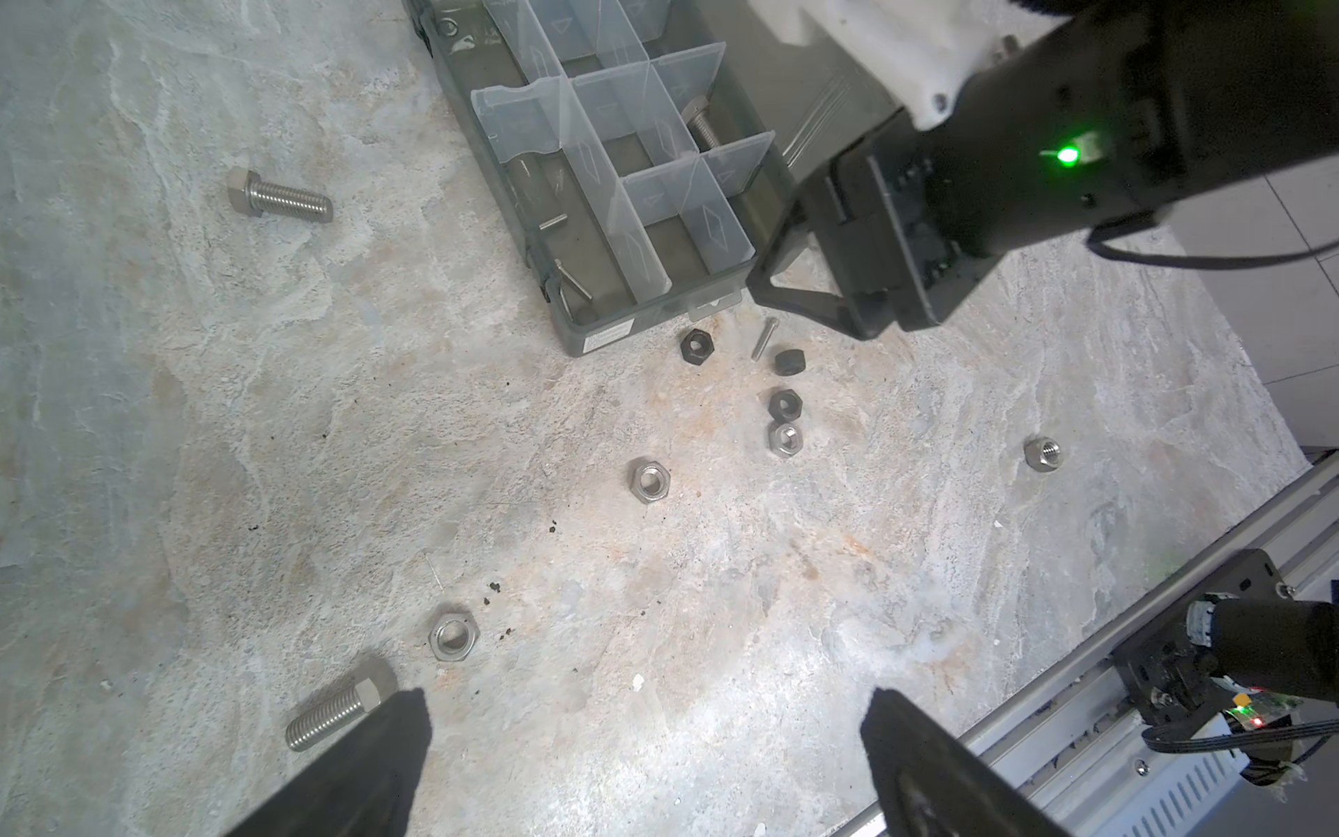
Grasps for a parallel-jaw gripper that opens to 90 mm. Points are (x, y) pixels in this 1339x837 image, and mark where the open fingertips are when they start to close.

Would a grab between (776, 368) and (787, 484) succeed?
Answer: No

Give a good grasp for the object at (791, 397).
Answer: [[741, 422], [828, 433]]

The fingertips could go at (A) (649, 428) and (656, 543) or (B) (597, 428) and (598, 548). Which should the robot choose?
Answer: A

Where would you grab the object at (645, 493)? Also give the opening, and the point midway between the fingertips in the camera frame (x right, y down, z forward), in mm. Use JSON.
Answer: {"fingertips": [[630, 452], [667, 515]], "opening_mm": 45, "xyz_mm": [-1, 26, 307]}

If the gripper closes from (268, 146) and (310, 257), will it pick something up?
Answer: No

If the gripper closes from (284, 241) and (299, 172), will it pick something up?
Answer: Yes

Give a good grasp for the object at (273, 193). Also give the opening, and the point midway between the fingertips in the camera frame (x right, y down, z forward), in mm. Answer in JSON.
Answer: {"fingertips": [[218, 186], [356, 216]], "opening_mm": 75, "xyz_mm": [-221, -138, 288]}

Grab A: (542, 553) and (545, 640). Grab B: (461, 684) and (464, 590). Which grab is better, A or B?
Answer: B

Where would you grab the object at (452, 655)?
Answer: [[426, 603], [481, 669]]

